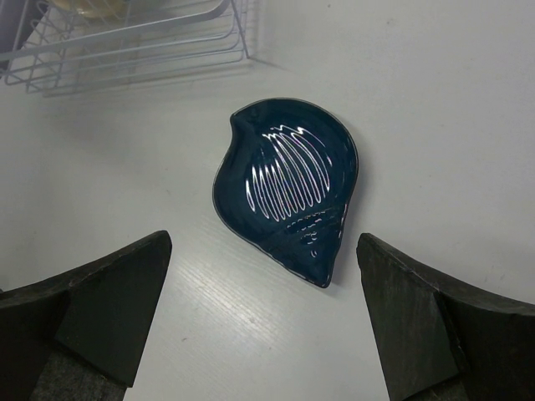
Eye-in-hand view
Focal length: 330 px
Q1. Let me know whether the dark-teal leaf-shaped plate at (288,188) exceeds 9.2 centimetres in width.
A1. yes

